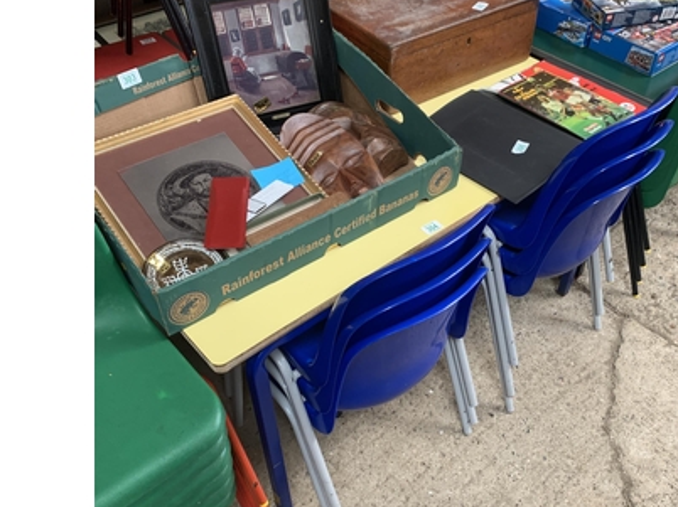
1. Find the depth of the cardboard box at (x=321, y=226).
5.2 feet
2. Guess the length of the round plate.
0.4 feet
3. What would a ruler say the cardboard box at (x=321, y=226) is, lengthwise?
1.8 feet
4. Which is farther from the spot the photo was taken from, the school table at (x=322, y=292) or the blue cardboard game box at (x=651, y=44)?
The blue cardboard game box
